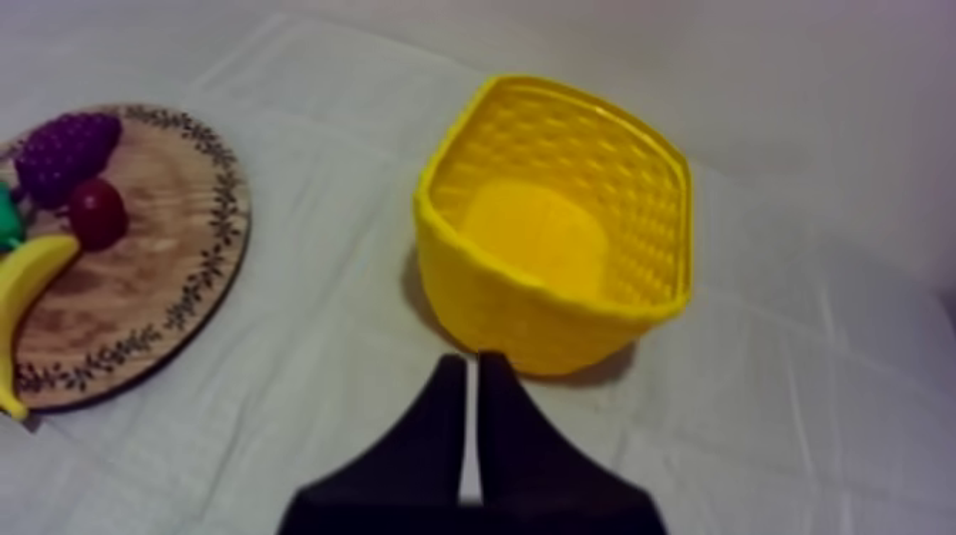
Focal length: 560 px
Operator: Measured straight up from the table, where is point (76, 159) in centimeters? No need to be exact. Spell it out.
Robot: Three centimetres.
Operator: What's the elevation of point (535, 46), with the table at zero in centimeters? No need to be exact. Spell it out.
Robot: Five centimetres.
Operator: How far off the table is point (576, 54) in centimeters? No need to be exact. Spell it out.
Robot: Six centimetres.
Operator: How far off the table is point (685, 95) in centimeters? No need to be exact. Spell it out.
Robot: Six centimetres.
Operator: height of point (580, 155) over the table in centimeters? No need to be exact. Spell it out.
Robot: Five centimetres.
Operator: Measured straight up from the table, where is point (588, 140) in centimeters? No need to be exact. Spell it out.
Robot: Seven centimetres.
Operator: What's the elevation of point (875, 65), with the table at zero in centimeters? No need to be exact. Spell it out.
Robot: Twenty-two centimetres.
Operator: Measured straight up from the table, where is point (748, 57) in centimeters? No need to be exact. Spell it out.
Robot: Fourteen centimetres.
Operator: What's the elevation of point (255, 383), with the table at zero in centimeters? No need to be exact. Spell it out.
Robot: Zero centimetres.
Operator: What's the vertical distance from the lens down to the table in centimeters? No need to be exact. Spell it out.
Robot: Thirty-three centimetres.
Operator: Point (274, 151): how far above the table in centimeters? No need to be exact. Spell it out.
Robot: Zero centimetres.
